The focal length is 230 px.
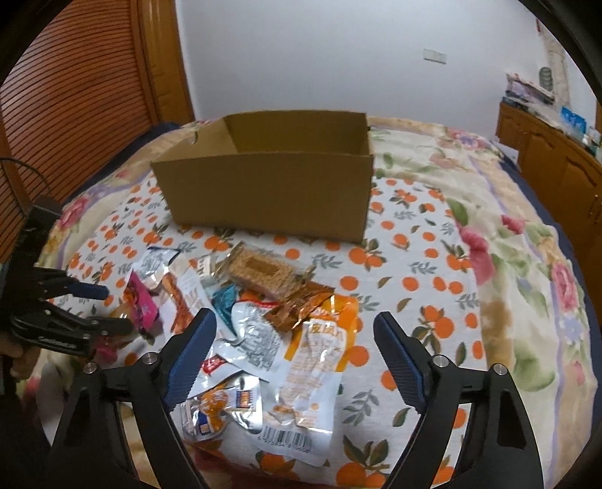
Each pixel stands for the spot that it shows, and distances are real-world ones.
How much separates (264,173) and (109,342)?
275mm

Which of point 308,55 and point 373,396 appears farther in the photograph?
point 308,55

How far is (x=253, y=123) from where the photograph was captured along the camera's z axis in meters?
0.436

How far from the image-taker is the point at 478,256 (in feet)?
0.924

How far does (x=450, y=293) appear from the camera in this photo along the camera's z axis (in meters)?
0.230

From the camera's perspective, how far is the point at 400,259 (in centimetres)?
27.6

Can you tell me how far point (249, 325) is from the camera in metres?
0.205

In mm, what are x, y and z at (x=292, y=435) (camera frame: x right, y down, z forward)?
(-1, 149, 142)

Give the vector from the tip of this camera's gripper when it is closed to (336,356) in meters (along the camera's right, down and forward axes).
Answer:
(0.036, 0.058, 0.059)

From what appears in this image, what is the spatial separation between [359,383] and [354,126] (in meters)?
0.420

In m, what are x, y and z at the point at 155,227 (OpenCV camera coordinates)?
(-0.255, -0.041, 0.370)

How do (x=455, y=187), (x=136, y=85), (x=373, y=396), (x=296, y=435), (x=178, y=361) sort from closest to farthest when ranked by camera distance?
(x=178, y=361) → (x=296, y=435) → (x=373, y=396) → (x=455, y=187) → (x=136, y=85)

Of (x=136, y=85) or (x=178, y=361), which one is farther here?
(x=136, y=85)

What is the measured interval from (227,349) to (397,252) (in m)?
0.234

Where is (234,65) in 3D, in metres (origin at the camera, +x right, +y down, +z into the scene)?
(-0.476, -1.459, 1.360)

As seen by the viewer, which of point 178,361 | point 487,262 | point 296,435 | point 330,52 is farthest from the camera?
point 330,52

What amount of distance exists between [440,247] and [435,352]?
15.7 cm

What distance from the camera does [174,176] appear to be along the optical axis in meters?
0.286

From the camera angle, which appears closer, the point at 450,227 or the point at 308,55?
the point at 450,227

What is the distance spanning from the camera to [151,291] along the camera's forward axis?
0.836 ft

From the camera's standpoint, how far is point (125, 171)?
54.0 centimetres

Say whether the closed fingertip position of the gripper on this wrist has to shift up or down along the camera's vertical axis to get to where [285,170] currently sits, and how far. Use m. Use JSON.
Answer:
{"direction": "up", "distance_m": 0.123}

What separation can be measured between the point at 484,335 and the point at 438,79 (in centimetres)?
177.5

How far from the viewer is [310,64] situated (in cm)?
127.8

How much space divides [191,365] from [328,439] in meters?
0.137

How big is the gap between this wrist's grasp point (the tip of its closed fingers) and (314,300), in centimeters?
9.4

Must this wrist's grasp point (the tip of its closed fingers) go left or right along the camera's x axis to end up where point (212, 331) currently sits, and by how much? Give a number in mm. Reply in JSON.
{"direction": "left", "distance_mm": 41}
